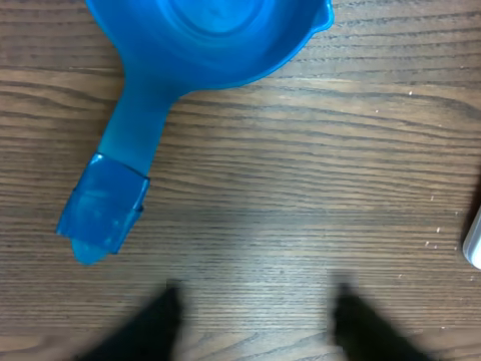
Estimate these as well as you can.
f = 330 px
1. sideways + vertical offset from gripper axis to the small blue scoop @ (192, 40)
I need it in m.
left: 0.032, up: 0.064
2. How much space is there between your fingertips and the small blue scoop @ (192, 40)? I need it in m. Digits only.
0.117
